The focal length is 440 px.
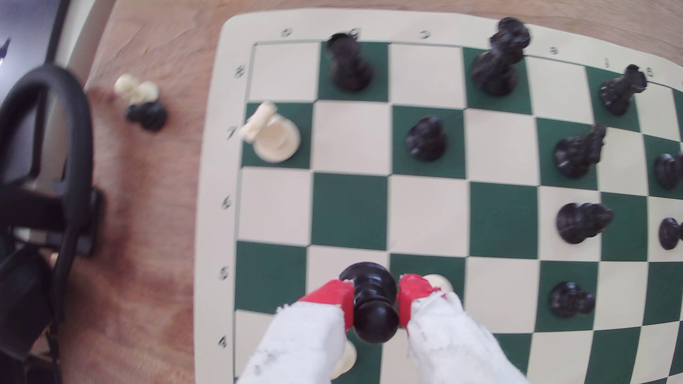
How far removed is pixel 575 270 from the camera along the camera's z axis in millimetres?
196

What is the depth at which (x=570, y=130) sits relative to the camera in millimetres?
204

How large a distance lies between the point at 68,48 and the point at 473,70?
0.307 meters

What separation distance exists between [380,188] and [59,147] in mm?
216

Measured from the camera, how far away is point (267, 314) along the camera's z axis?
20.5 centimetres

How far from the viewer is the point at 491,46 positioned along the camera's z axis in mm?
177

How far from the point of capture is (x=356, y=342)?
0.201m

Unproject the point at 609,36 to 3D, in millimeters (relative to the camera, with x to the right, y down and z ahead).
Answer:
(155, -102, 209)

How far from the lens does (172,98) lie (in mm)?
224

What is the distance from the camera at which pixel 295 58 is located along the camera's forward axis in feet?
0.720

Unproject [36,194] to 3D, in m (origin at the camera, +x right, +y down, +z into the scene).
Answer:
(-0.174, -0.004, 0.172)

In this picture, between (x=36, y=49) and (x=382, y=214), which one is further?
(x=36, y=49)

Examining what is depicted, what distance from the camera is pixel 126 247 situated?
216 millimetres

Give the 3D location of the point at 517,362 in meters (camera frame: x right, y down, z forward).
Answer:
(0.079, 0.081, 0.192)

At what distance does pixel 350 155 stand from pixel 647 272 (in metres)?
0.178

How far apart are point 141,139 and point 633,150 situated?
282 mm

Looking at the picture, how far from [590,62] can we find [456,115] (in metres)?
0.094

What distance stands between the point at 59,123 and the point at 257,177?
164 millimetres

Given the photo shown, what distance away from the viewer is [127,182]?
0.221 metres

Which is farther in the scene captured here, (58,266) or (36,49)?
(36,49)
